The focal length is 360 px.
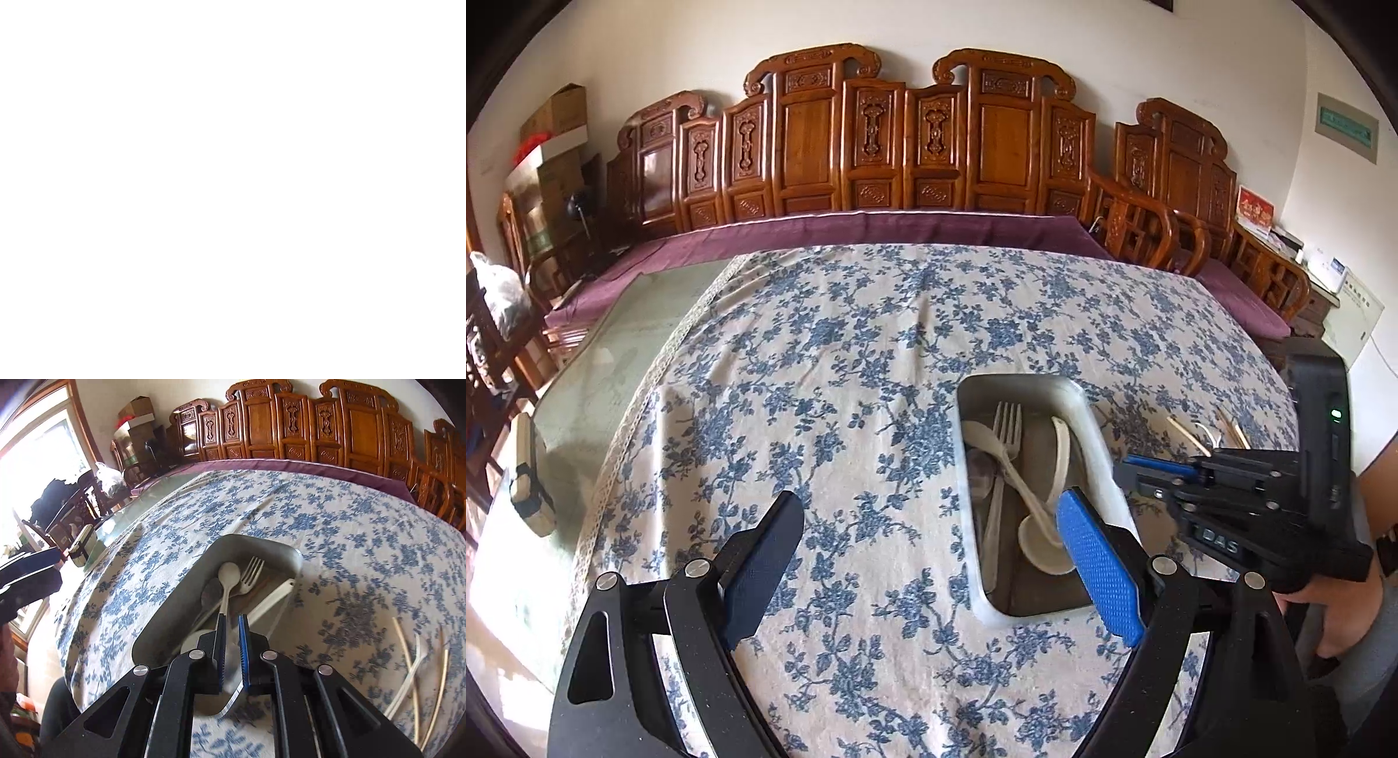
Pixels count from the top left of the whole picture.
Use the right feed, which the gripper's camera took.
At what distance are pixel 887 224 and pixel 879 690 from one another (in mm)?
1107

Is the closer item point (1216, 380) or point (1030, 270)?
point (1216, 380)

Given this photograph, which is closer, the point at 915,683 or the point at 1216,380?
the point at 915,683

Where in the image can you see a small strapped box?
[530,490]

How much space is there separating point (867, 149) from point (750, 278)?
0.815 meters

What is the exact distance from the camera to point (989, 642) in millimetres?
212

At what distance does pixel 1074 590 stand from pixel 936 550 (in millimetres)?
117

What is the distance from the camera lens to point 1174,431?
1.153 feet

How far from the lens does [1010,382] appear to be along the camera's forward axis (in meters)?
0.328

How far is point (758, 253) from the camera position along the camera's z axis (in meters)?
0.604

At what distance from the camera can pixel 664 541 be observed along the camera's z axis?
0.745 ft

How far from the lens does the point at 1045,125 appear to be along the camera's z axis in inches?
38.02

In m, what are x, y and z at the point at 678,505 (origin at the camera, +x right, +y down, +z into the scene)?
(-0.232, 0.100, 0.258)

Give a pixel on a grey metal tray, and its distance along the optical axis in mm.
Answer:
(1097,452), 278 mm

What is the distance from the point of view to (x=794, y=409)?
0.353 metres

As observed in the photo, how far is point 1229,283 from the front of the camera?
3.107ft

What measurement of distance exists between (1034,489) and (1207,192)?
5.445 feet

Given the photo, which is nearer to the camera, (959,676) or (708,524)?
(959,676)

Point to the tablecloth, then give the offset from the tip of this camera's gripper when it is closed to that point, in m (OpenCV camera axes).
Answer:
(845, 379), offset (-0.095, -0.054, 0.255)

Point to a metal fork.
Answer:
(1005, 436)

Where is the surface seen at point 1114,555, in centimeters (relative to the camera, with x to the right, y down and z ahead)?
(5.0, 4.3, 8.1)

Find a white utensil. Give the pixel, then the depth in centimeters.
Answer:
(1215, 436), 32.9 centimeters
